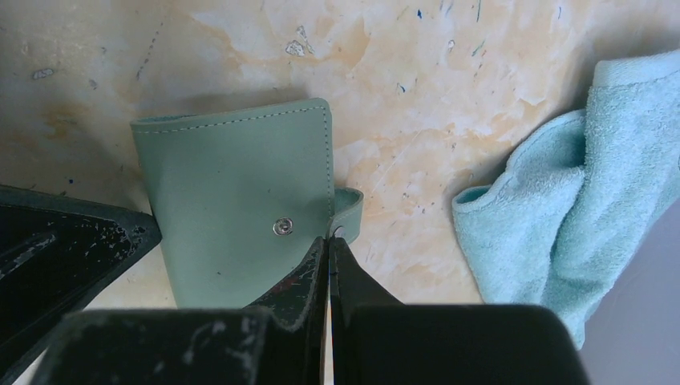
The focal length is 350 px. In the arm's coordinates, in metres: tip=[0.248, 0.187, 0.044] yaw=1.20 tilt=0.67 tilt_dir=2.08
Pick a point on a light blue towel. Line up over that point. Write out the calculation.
Light blue towel: at (553, 224)
Where the gripper would land: (319, 230)
Offset right in the image ≈ 0.191 m
Offset up in the image ≈ -0.039 m
Image right, in the arm's axes = (cos(yaw), sin(yaw)) = (cos(1.20), sin(1.20)) = (0.362, 0.932)
Image up, in the arm's axes = (-sin(yaw), cos(yaw)) = (-0.932, 0.362)
Move = offset right × image right + offset up × image up = 0.191 × (0.362, 0.932) + (-0.039) × (-0.932, 0.362) = (0.105, 0.164) m
Target = tip + move = (0.248, 0.187) + (0.105, 0.164) = (0.353, 0.351) m
Distance to move = √(0.105² + 0.164²) = 0.195 m
Lined up before moving (within 0.02 m)? 0.195 ≥ 0.02, so no
